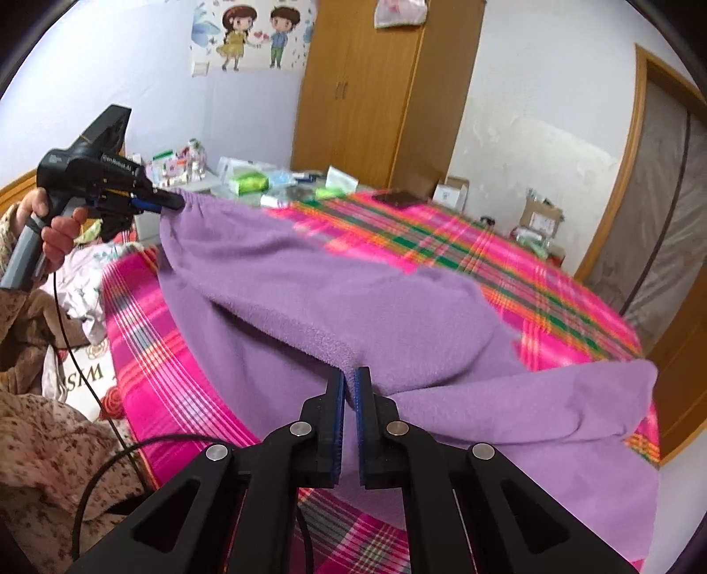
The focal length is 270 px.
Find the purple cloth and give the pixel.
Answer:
(335,282)

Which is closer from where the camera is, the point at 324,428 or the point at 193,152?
the point at 324,428

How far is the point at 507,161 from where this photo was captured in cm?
120.0

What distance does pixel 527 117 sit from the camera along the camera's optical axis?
98.7cm

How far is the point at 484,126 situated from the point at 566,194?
60.3 cm

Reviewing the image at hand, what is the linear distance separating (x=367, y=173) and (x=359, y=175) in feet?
0.18

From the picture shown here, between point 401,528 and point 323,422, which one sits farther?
point 401,528

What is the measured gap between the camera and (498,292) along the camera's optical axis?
36.9 cm

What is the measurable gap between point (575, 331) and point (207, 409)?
494mm

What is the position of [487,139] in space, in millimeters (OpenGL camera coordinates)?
(773, 940, -1224)

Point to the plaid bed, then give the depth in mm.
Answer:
(507, 261), 475 mm

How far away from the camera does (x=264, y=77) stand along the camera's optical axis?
1115 millimetres

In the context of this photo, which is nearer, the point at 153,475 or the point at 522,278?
the point at 153,475

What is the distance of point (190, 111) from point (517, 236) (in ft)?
5.91

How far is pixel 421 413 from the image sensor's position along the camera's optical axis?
0.15m

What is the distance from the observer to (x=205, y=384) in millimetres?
183

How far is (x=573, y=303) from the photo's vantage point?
1.339 feet

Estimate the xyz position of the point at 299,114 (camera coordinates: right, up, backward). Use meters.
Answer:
(-0.331, 1.182, -1.392)

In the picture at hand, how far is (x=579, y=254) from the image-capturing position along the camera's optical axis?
1.07m
